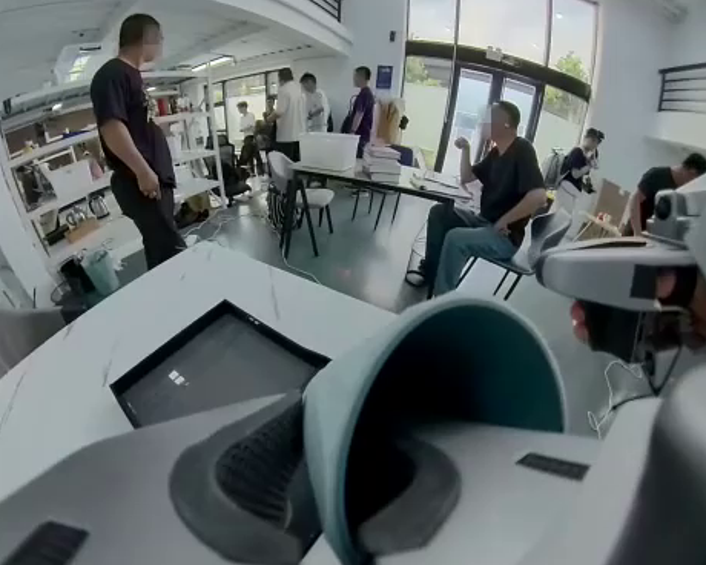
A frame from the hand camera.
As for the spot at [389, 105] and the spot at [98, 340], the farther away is the spot at [389, 105].
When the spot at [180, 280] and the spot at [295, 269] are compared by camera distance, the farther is the spot at [295, 269].
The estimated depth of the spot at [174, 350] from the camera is 27.4 cm.
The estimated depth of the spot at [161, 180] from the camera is 75.9 cm.
